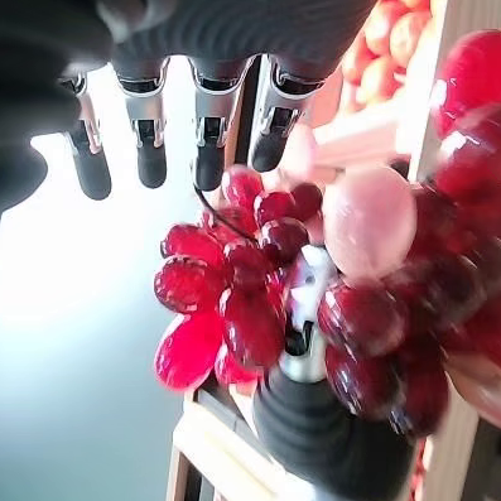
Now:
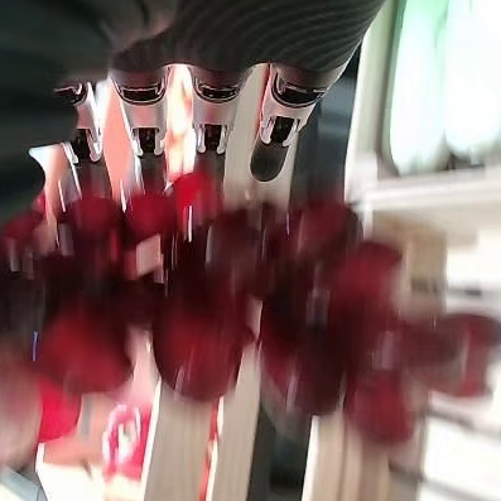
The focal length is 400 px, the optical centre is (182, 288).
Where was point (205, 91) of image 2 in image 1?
moved
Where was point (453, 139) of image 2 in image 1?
out of view
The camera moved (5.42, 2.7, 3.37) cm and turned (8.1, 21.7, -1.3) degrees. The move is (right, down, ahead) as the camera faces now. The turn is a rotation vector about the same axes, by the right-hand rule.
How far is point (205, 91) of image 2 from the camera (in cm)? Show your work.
Match in image 1: it moved, so can't triangulate
Depth by eye: about 12.0 cm
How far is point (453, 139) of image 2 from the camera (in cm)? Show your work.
Match in image 1: out of view, so can't triangulate
Depth by eye: about 41.5 cm
